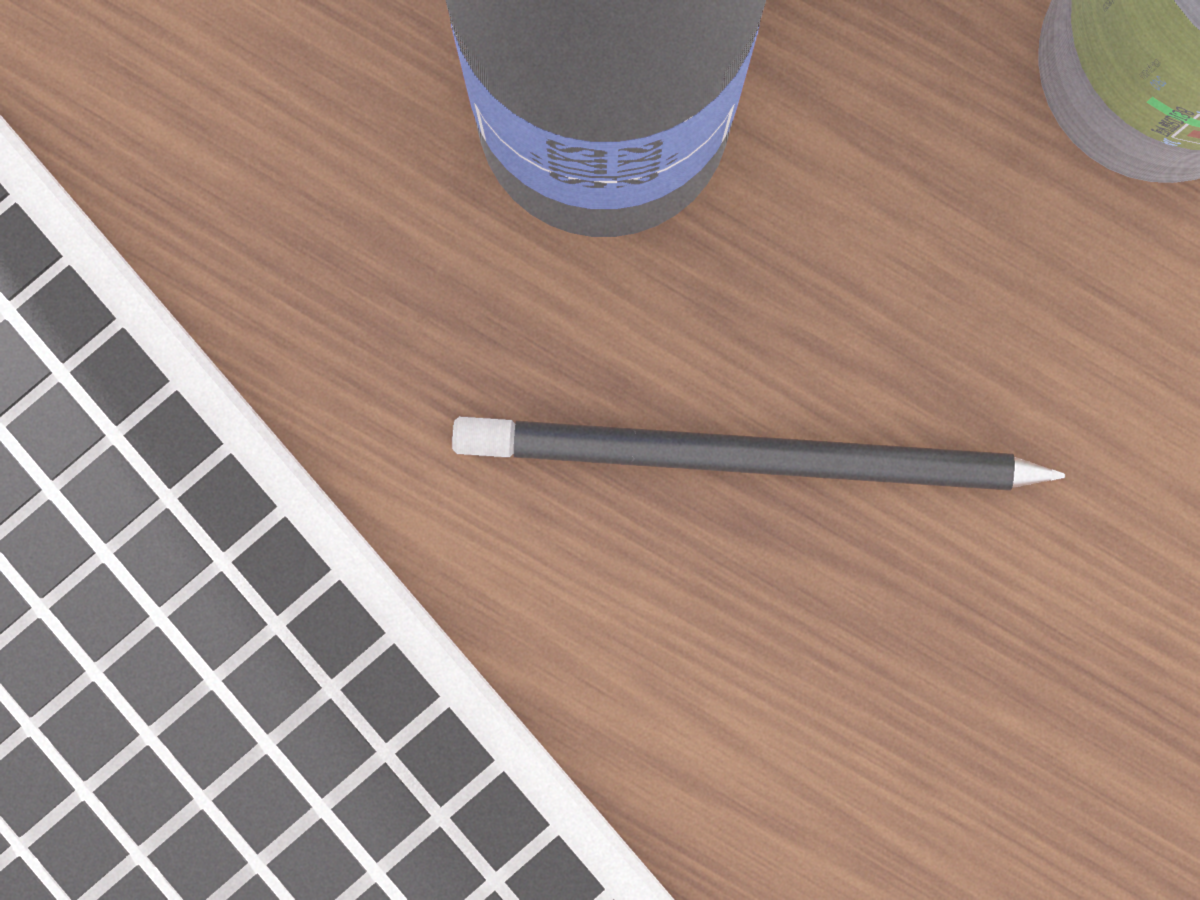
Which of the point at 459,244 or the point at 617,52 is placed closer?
the point at 617,52

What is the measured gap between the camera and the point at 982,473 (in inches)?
21.90

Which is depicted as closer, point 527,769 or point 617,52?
point 617,52

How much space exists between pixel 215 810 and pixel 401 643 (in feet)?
0.185

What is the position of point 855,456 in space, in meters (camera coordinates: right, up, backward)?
(0.059, -0.002, -0.556)

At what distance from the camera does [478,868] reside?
0.545 meters

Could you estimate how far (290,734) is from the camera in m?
0.544

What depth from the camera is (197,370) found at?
1.812 feet

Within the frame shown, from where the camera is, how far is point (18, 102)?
0.571 meters

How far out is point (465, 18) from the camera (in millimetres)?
427

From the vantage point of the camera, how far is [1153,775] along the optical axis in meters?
0.560

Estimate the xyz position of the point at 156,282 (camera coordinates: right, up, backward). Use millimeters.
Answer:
(-104, 39, -568)

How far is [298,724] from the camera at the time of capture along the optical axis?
547 mm

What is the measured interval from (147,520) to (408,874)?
100 millimetres

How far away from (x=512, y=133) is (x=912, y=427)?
139 millimetres

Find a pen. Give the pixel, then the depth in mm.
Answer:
(746, 454), 556 mm

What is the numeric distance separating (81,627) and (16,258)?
0.281ft

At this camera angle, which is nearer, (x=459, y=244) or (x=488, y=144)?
(x=488, y=144)
